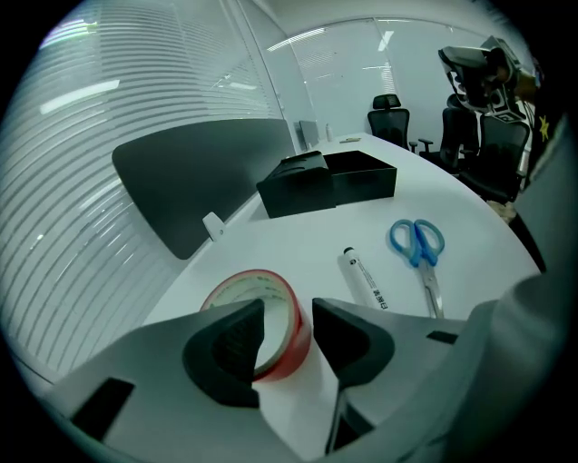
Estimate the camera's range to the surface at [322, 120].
149.0 cm

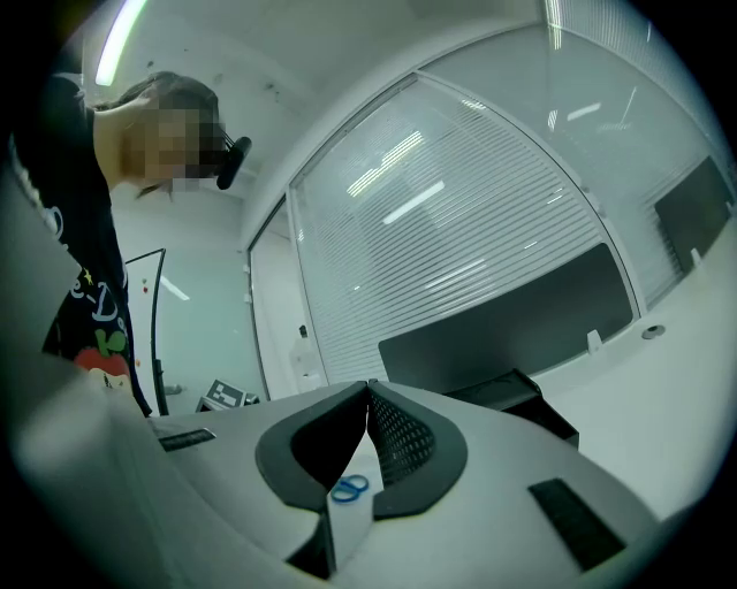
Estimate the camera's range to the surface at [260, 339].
141.6 cm

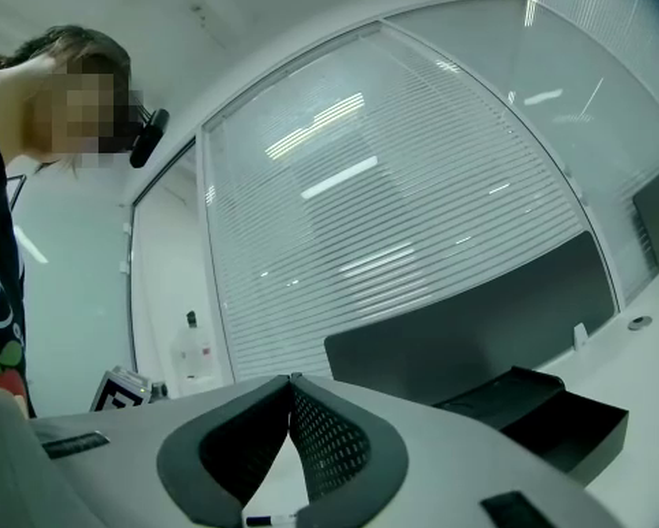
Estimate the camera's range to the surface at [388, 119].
63.9 cm

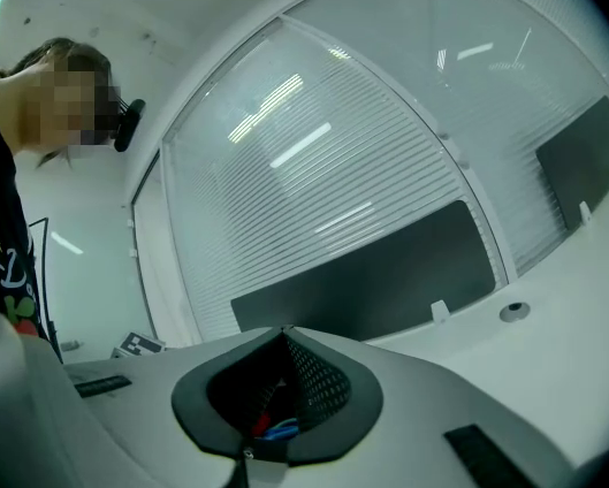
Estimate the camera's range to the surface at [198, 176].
76.8 cm

